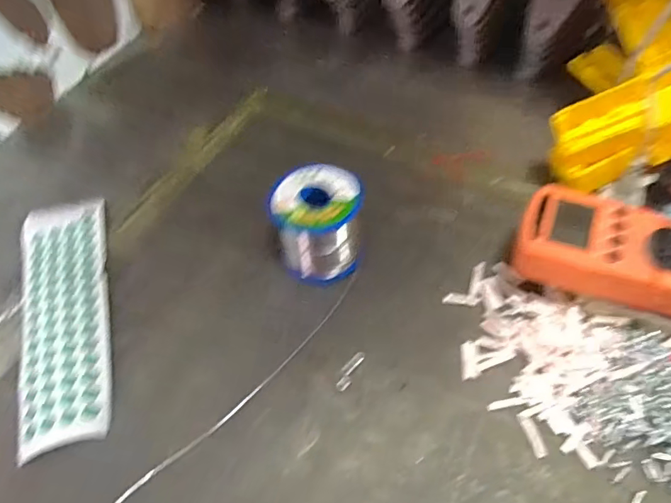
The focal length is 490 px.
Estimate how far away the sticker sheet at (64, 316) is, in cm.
36.5
